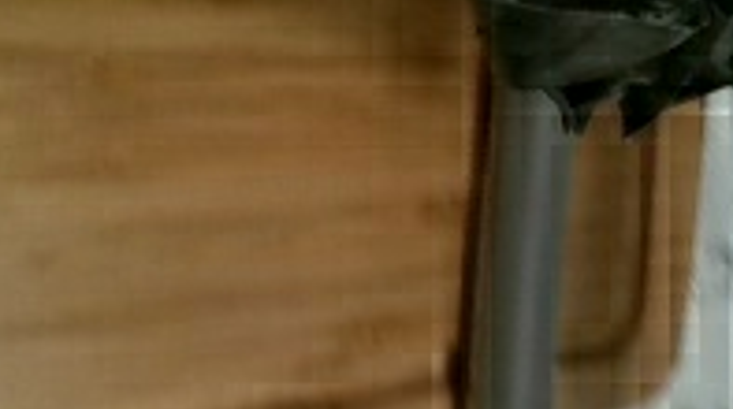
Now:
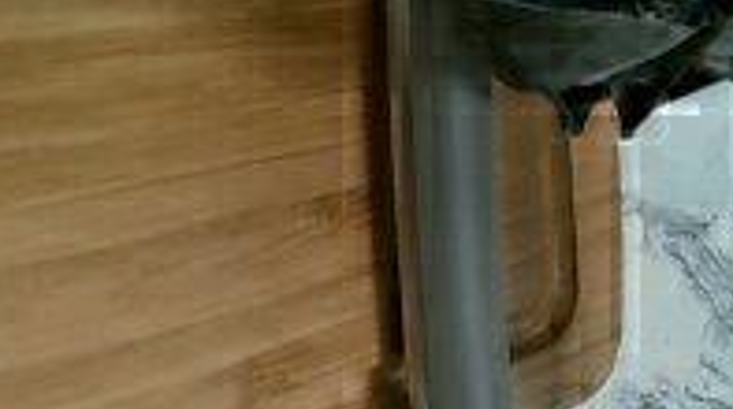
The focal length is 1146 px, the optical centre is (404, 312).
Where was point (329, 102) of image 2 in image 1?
[448, 125]
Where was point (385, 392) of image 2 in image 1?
[460, 366]
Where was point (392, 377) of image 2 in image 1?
[468, 355]
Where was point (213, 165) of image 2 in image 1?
[349, 163]
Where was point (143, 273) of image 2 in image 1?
[282, 236]
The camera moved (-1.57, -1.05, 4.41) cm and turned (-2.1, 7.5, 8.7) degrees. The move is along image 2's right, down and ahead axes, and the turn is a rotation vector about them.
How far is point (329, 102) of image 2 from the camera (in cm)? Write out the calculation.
Same point in image 1: (448, 125)
Lens distortion: small
Without the rotation = (448, 125) rotated by (2.1, -7.5, -8.7) degrees = (266, 88)
Parallax in x = 266 - 329 = -63 px
Pixels from centre = 266 - 404 = -138 px
Depth = (focal length * move right - pixels from centre * move ahead) / parallax = (1146 * (-1.57) - (-138) * 4.41) / (-63) = (-1799.22 - (-608.58)) / (-63) = -1190.64 / (-63) = 18.9 cm
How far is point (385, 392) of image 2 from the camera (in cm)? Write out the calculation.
Same point in image 1: (460, 366)
Lens distortion: small
Without the rotation = (460, 366) rotated by (2.1, -7.5, -8.7) degrees = (315, 326)
Parallax in x = 315 - 385 = -70 px
Pixels from centre = 315 - 404 = -89 px
Depth = (focal length * move right - pixels from centre * move ahead) / parallax = (1146 * (-1.57) - (-89) * 4.41) / (-70) = (-1799.22 - (-392.49)) / (-70) = -1406.73 / (-70) = 20.1 cm
